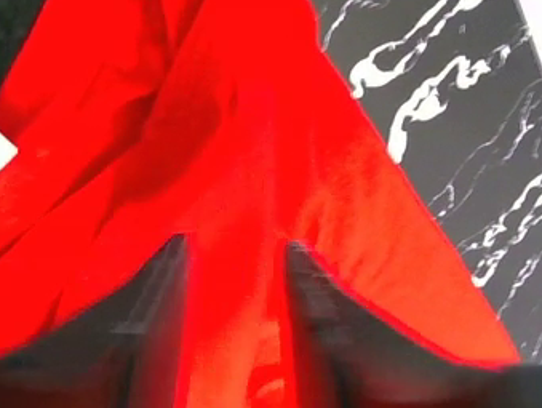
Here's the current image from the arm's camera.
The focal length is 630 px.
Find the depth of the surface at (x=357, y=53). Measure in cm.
29.3 centimetres.
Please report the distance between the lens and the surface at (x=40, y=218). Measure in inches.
It's roughly 9.1 inches from the lens.
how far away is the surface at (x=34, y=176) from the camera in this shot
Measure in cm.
22.3 centimetres.
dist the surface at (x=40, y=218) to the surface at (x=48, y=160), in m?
I get 0.023 metres.
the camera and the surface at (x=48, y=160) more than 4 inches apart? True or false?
true
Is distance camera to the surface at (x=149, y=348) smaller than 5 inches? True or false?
true
